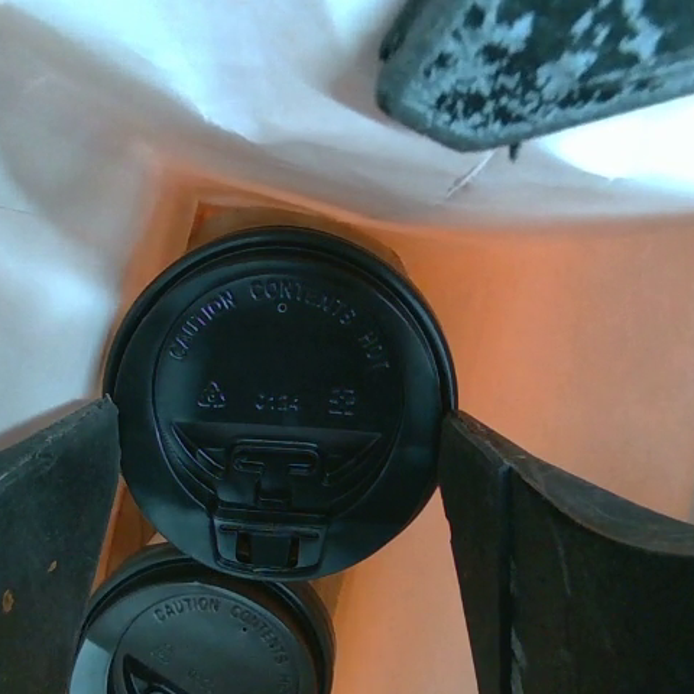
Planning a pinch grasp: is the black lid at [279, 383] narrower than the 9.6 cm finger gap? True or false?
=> True.
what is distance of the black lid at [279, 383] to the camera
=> 13.9 cm, roughly.
